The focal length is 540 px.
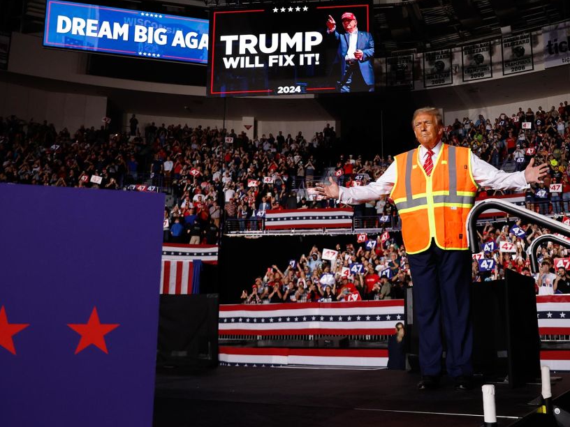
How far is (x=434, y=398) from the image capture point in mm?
3395

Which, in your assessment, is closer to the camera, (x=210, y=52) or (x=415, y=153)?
(x=415, y=153)

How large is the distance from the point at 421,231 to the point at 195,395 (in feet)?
7.26

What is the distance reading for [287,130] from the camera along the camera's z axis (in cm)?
2688

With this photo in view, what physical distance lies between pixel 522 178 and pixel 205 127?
24.5 m

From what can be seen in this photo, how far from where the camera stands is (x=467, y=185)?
3745 millimetres

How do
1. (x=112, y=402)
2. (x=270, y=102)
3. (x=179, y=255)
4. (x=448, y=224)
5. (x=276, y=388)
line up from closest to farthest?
(x=112, y=402) → (x=448, y=224) → (x=276, y=388) → (x=179, y=255) → (x=270, y=102)

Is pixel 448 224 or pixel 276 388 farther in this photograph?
pixel 276 388

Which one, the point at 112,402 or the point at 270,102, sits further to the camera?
the point at 270,102

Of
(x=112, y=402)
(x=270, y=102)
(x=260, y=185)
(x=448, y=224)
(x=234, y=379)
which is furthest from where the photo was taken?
(x=270, y=102)

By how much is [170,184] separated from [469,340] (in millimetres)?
18222

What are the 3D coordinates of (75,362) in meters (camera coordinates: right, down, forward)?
(-0.63, 0.45, 1.71)

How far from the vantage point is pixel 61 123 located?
25283 millimetres

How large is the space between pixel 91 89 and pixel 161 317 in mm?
18498

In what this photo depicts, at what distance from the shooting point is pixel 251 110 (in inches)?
1018

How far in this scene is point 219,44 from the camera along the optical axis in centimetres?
1799

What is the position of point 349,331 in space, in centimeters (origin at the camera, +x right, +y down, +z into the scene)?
(115, 209, 955)

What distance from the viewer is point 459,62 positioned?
69.9 ft

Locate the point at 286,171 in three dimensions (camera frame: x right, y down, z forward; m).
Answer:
(0.06, -1.62, 21.20)

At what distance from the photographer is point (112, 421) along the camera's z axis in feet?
5.66

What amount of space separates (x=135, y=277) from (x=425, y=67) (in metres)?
21.9

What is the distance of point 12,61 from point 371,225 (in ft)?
53.7

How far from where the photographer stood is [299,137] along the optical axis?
23.6 metres
